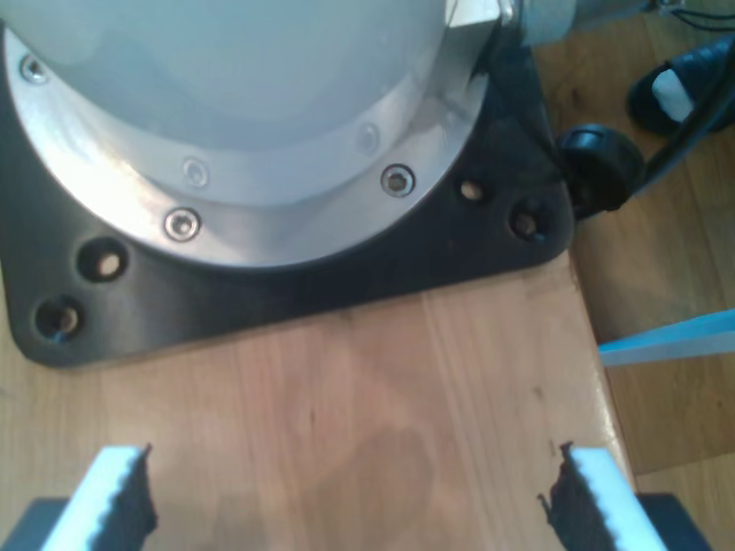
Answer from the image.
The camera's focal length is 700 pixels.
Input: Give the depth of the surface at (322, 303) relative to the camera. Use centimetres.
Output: 17.7 centimetres.
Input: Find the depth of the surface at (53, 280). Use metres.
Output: 0.178 metres.
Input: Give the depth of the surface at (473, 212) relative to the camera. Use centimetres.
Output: 18.6 centimetres.
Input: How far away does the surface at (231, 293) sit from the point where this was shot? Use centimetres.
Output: 17.1 centimetres.
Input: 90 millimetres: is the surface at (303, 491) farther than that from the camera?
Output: Yes.
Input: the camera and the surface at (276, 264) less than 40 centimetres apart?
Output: Yes.
